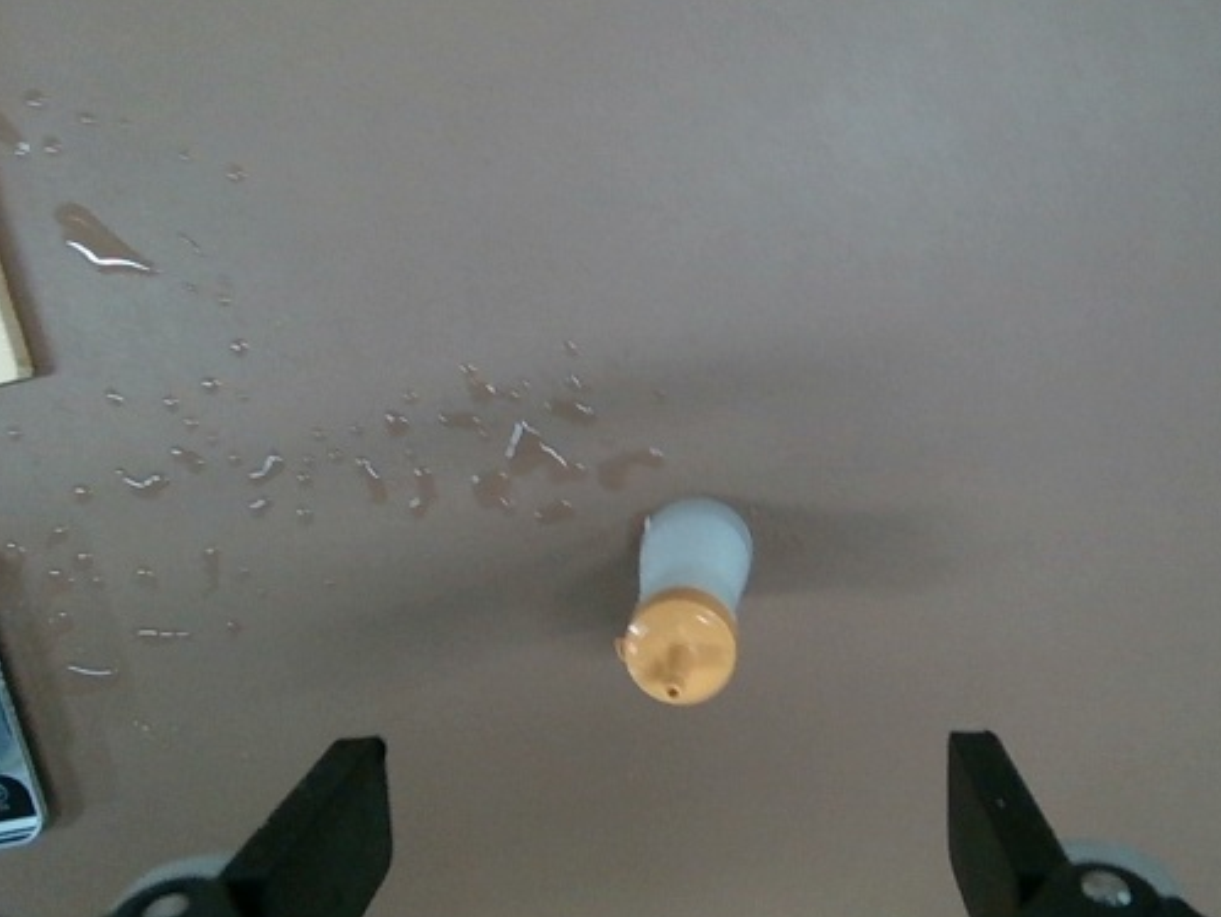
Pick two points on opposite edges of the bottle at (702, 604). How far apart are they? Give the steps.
Physical span ≈ 4.9 cm
Endpoints: (642, 590), (737, 613)
Span in the image = sqrt((737 - 642)^2 + (613 - 590)^2) = 98 px
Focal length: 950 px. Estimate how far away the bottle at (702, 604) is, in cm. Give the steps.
Distance from the camera = focal length * physical span / span in the image = 950 * 4.9 / 98 = 47.5 cm
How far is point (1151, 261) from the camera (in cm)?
57.4
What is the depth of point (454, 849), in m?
0.646
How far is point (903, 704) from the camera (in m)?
0.624
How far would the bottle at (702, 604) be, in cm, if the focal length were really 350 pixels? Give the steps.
Distance from the camera = focal length * physical span / span in the image = 350 * 4.9 / 98 = 17.5 cm
